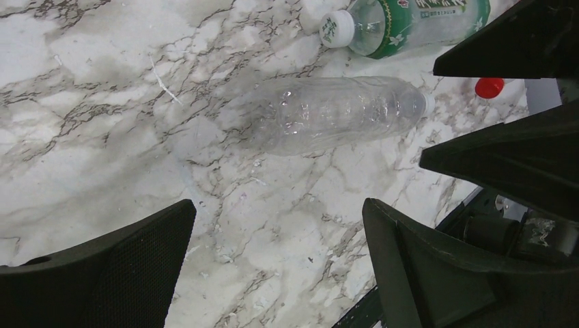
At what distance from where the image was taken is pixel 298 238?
30.7 cm

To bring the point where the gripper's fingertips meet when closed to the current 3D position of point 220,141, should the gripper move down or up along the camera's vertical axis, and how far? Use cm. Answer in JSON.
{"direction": "up", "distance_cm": 4.1}

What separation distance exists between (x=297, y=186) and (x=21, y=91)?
22.1cm

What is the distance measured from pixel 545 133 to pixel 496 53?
104 millimetres

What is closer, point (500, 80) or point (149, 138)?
point (149, 138)

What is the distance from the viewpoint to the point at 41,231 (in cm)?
19.8

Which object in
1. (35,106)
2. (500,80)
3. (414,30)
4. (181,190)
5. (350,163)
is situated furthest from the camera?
(500,80)

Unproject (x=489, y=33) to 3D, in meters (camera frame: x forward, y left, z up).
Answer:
(0.194, -0.131, 0.089)

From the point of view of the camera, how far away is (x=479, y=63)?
21.0cm

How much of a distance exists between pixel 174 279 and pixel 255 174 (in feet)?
0.514

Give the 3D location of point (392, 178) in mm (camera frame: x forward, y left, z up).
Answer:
(371, -125, -13)

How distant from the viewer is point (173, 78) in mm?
232

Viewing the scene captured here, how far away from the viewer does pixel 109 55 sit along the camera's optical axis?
0.209 meters

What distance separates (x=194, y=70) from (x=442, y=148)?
19.2cm

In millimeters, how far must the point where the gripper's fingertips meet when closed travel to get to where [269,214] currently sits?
141

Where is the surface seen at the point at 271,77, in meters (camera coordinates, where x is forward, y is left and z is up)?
(0.275, 0.019, 0.084)

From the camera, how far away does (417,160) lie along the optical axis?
39.3 cm

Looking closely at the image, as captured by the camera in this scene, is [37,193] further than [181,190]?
No

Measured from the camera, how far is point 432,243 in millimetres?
87

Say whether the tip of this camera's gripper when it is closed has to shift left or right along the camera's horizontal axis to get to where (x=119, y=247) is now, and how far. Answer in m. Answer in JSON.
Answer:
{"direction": "left", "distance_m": 0.043}

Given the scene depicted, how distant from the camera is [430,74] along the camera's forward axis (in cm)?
39.2

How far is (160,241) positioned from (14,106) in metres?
0.161

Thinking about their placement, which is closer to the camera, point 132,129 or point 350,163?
point 132,129

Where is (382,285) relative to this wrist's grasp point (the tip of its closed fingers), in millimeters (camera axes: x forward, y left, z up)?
(-27, -44, -30)

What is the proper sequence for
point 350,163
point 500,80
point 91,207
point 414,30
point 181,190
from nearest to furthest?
1. point 91,207
2. point 181,190
3. point 414,30
4. point 350,163
5. point 500,80

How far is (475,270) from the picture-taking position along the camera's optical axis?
0.203ft

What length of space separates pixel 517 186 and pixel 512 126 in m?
0.036
